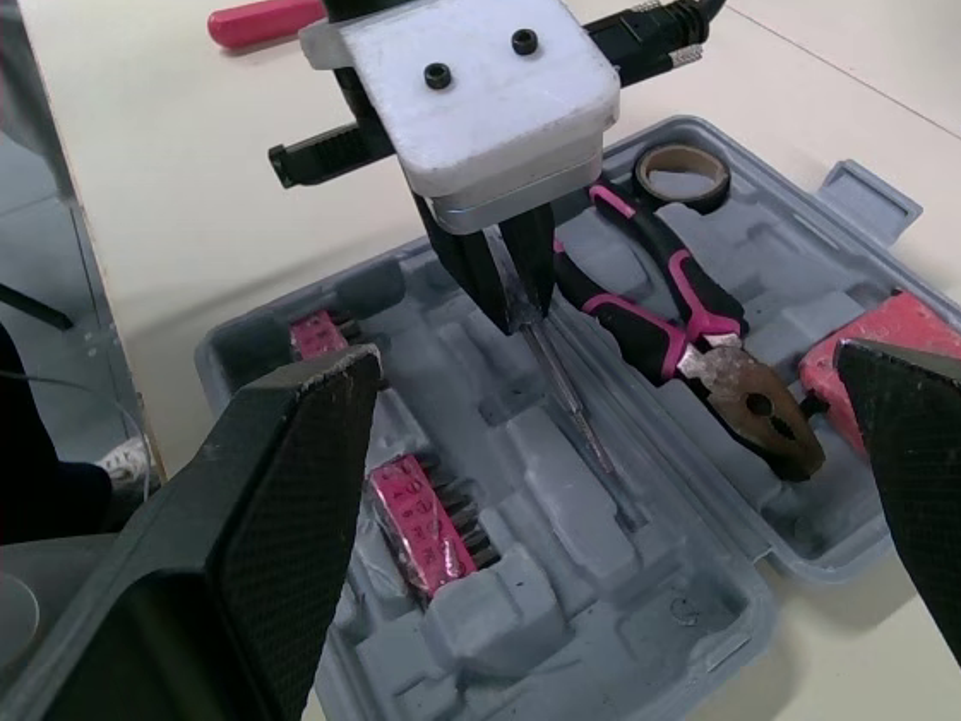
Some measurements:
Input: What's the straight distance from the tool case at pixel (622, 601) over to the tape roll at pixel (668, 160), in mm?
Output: Approximately 199 mm.
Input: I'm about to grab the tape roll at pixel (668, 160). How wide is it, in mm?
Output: Somewhere near 43 mm.
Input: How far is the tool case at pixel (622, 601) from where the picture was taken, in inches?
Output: Somewhere near 8 in.
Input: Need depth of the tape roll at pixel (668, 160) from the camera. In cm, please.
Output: Maybe 31 cm.
